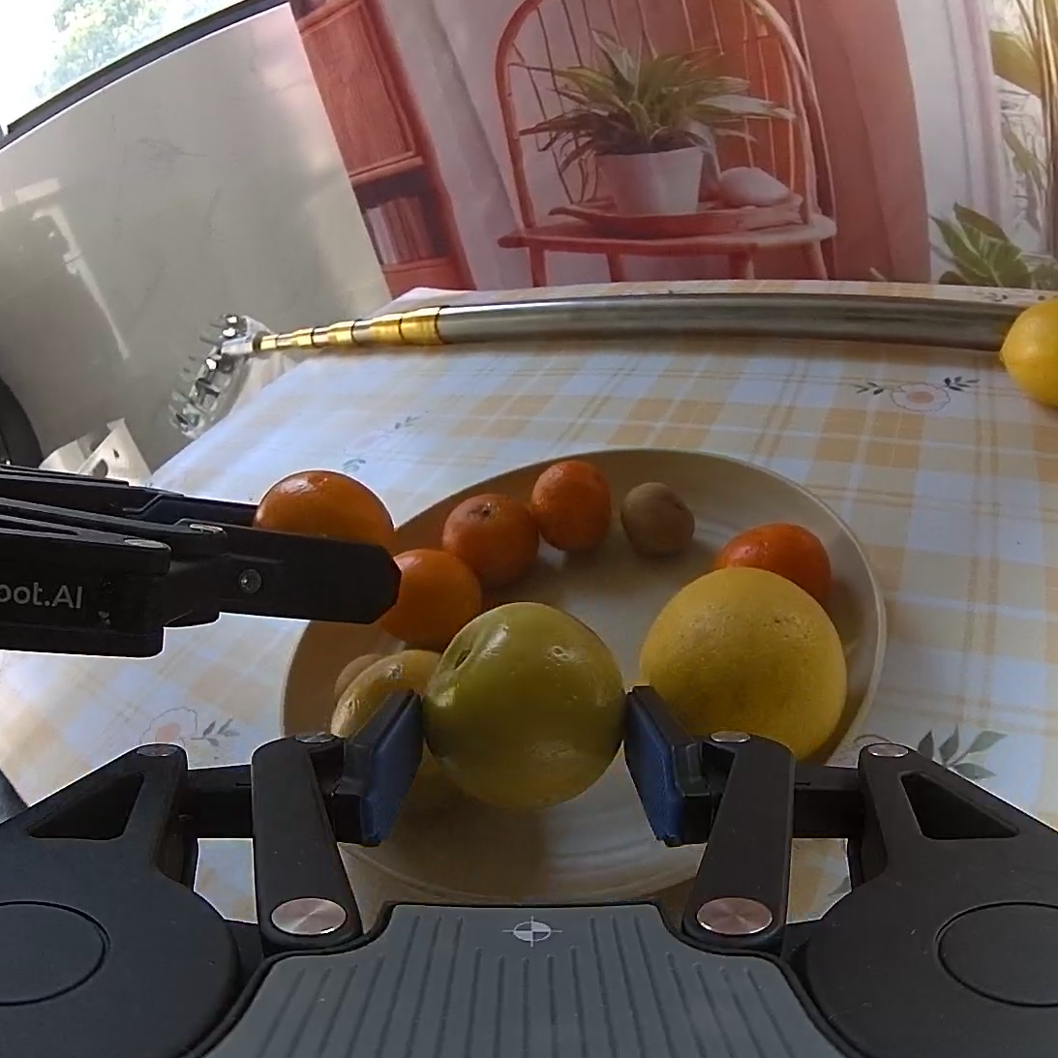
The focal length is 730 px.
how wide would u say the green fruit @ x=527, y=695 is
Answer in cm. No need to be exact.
4

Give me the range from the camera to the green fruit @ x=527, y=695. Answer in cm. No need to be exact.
13

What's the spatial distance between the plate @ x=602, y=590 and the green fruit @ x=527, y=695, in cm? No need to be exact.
14

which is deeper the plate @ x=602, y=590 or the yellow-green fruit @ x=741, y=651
plate

